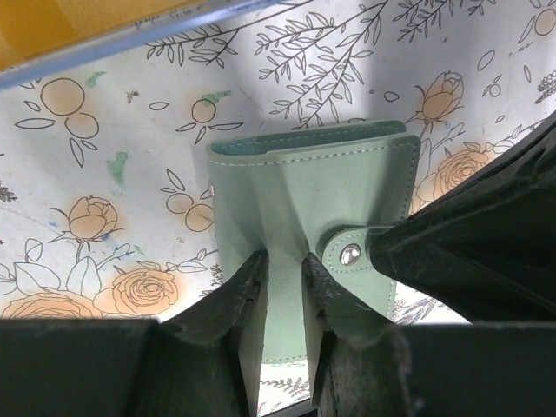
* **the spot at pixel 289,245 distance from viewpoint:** 148 mm
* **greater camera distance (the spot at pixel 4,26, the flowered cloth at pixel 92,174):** The flowered cloth at pixel 92,174
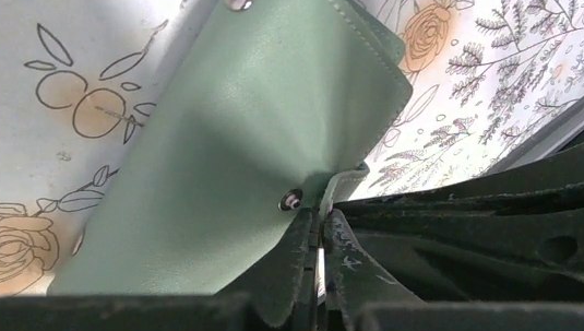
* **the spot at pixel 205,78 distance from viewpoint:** 114 mm
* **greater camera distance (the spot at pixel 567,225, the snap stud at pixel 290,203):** The snap stud at pixel 290,203
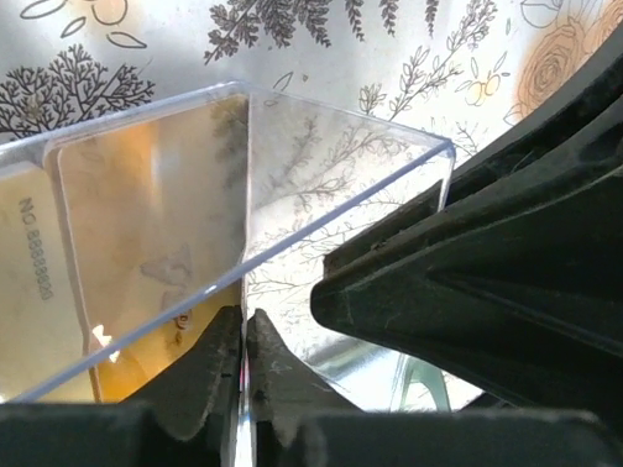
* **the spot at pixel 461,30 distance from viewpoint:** 191 mm
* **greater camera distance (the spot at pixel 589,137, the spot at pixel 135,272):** The spot at pixel 135,272
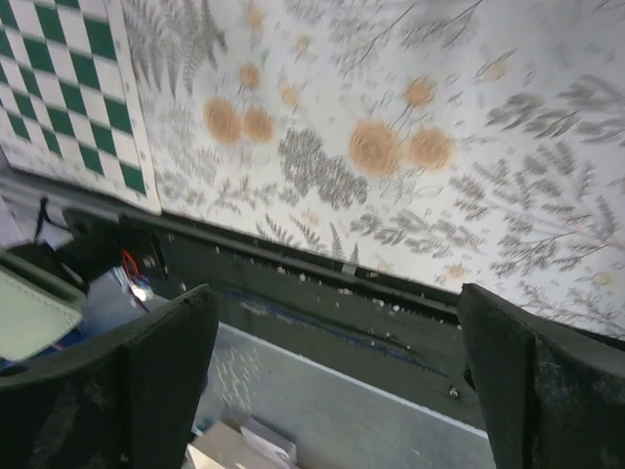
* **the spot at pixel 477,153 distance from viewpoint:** 265 mm
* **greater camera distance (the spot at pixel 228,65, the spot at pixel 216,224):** The spot at pixel 216,224
